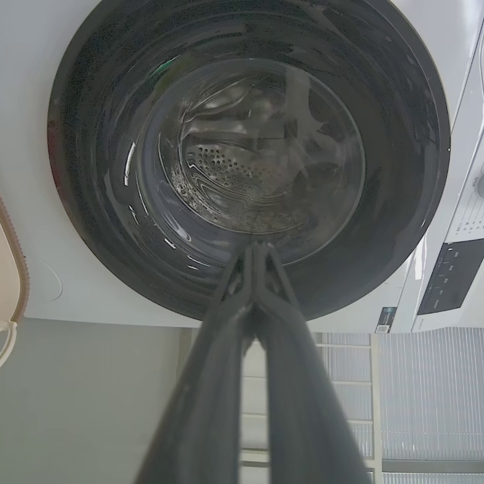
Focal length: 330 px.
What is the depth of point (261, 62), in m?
0.391
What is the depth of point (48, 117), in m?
0.388
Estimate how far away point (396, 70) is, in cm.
34.9
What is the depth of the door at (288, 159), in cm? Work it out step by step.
Actual size ≈ 49.4 cm
Endpoints: (50, 159), (448, 159)
Size in pixels = 448 - 50 = 398 px
Distance from the camera = focal length × actual size / size in pixels = 330 × 49.4 / 398 = 41.0 cm
